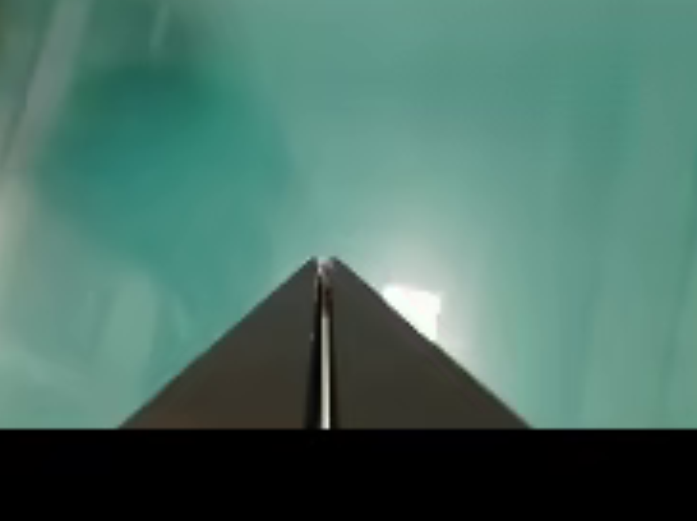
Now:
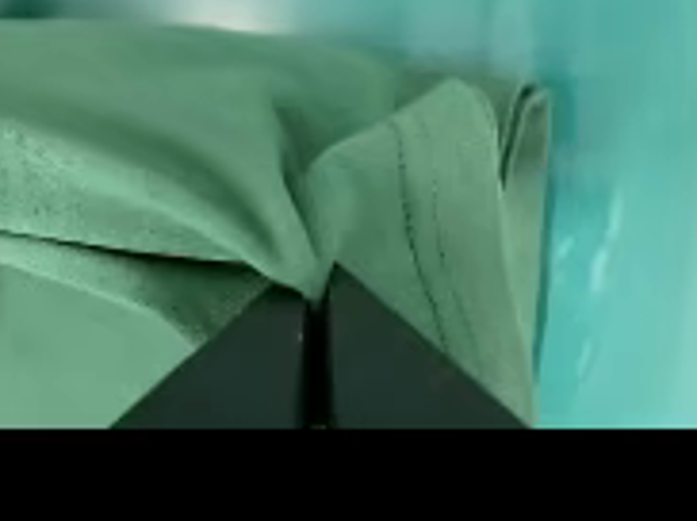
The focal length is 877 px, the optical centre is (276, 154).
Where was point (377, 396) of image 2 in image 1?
on the gripper
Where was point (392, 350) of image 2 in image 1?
on the gripper
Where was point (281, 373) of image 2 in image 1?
on the gripper
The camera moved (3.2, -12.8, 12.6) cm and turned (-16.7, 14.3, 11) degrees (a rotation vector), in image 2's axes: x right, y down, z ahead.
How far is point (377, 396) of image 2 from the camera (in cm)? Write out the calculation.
Match in image 1: it moves with the camera, so can't triangulate
Depth ≈ 11.5 cm
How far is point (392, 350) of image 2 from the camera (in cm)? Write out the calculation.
Match in image 1: it moves with the camera, so can't triangulate
Depth ≈ 12.8 cm
